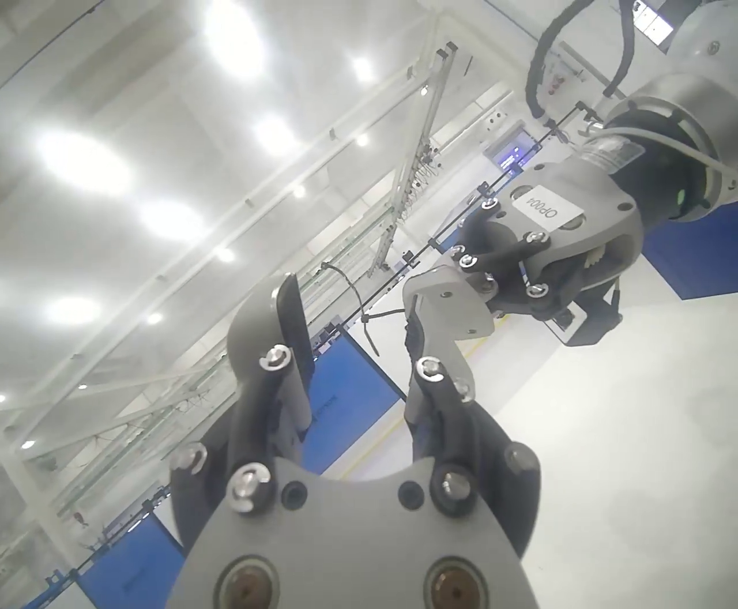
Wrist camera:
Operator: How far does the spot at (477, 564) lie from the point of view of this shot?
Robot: 1.9 inches
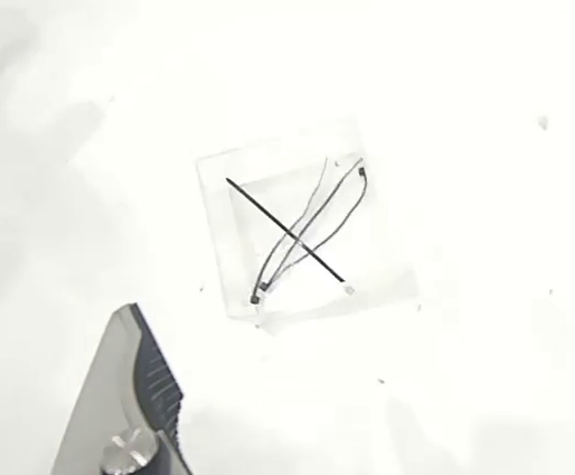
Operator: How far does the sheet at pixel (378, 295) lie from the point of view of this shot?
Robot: 11.9 inches
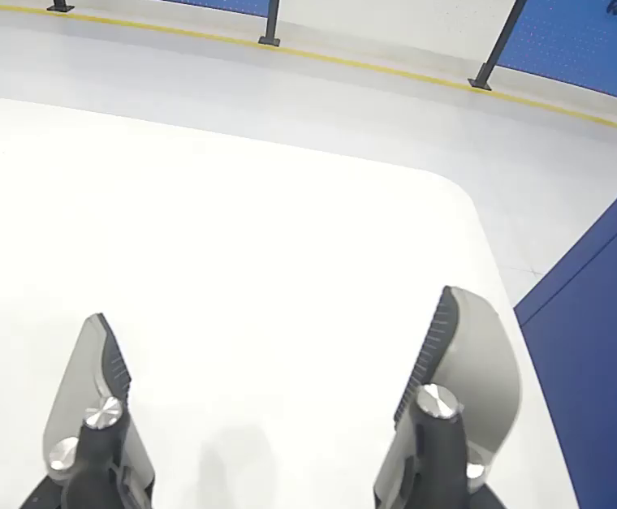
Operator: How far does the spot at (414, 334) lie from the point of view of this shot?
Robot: 11.4 inches
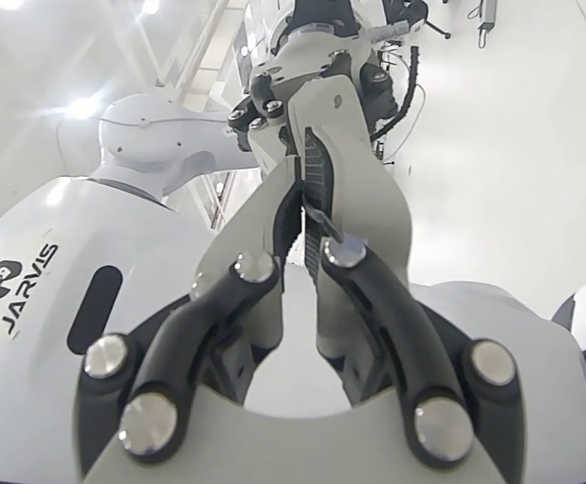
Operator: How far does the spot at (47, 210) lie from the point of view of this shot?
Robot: 14.5 inches
